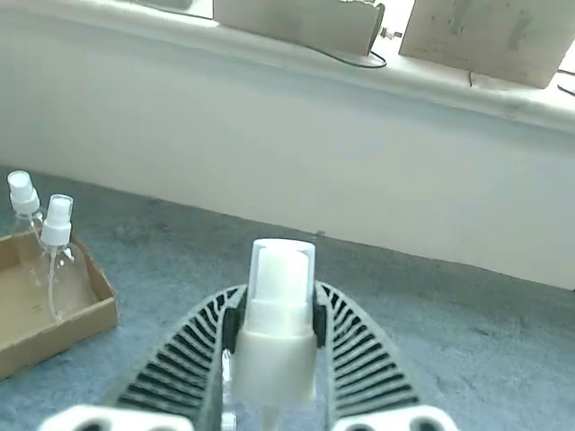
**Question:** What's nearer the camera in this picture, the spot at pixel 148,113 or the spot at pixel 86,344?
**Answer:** spot at pixel 86,344

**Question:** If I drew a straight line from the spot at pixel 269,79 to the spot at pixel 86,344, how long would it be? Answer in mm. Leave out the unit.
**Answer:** 346

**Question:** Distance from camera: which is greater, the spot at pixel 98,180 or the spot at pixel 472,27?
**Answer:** spot at pixel 98,180

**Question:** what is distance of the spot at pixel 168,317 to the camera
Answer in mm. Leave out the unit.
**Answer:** 445

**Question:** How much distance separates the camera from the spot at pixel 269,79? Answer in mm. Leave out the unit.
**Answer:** 478

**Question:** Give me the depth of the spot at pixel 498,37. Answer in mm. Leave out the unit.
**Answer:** 441

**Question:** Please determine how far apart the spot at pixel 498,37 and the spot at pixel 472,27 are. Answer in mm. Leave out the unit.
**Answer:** 31

